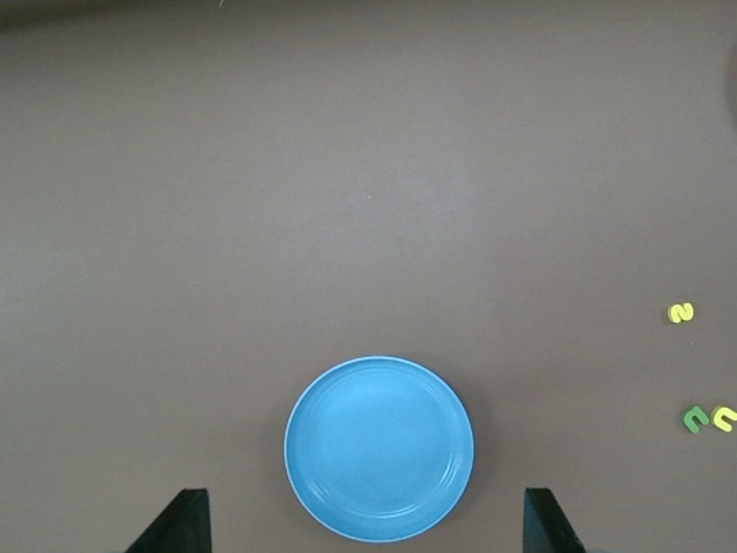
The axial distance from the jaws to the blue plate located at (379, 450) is 0.40 m.
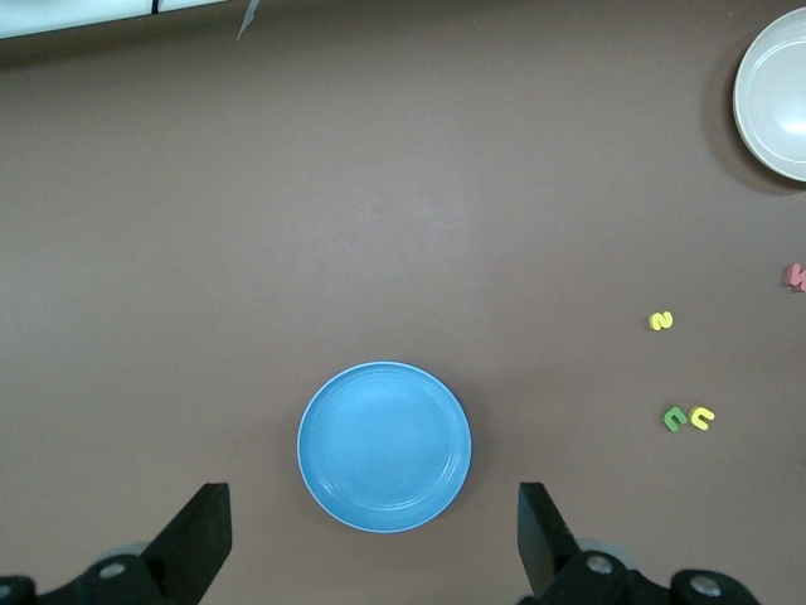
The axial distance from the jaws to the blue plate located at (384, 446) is 0.40 m.
